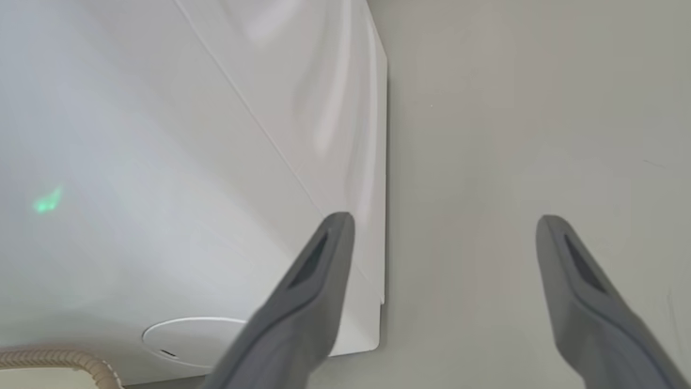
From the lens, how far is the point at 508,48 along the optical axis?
0.57 m

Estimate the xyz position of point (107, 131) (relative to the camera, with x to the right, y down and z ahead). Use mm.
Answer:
(-92, -26, 197)

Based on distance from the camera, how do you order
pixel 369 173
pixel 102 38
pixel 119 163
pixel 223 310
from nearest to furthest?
pixel 102 38, pixel 119 163, pixel 223 310, pixel 369 173

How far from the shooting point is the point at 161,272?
27.9 centimetres

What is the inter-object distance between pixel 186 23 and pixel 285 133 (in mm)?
91

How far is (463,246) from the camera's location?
41.6 centimetres

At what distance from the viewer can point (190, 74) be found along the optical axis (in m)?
0.21

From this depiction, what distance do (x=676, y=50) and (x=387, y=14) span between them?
431 mm

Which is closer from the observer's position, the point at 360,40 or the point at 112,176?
the point at 112,176

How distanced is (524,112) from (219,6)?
1.189ft

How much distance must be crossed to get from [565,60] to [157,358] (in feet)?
1.67

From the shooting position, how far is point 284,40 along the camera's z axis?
310mm

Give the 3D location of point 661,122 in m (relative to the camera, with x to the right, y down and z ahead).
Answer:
(0.312, -0.069, 0.406)

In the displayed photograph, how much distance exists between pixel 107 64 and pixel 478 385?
0.31 meters

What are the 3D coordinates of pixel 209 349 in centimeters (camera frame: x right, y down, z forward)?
(-9.3, 10.8, 35.7)

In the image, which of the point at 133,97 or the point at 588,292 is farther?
the point at 133,97

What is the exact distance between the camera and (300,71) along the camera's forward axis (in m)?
0.33

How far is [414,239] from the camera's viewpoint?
1.454 ft

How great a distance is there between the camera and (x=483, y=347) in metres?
0.35

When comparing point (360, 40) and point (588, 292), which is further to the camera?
point (360, 40)

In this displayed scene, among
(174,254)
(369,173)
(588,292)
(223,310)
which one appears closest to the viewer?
(588,292)

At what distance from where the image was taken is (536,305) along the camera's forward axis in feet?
1.16

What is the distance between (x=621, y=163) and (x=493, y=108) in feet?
0.53
